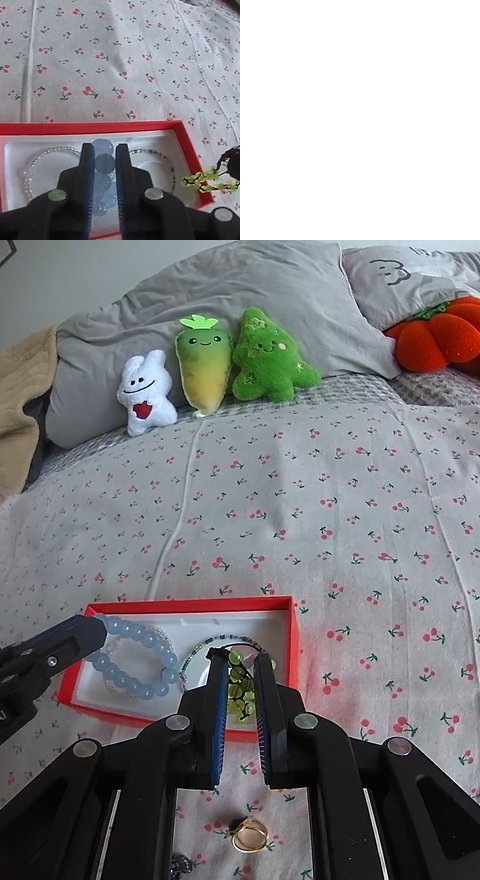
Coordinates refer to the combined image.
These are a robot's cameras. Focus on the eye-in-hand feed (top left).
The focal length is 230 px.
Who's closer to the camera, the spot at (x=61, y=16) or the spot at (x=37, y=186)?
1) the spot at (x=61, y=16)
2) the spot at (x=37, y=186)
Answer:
2)
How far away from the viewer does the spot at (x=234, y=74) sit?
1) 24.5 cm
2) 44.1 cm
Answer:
2)
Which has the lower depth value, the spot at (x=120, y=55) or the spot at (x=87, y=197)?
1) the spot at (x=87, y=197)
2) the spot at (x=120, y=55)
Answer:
1)
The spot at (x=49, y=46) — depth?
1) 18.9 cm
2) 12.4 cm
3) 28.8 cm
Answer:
3)
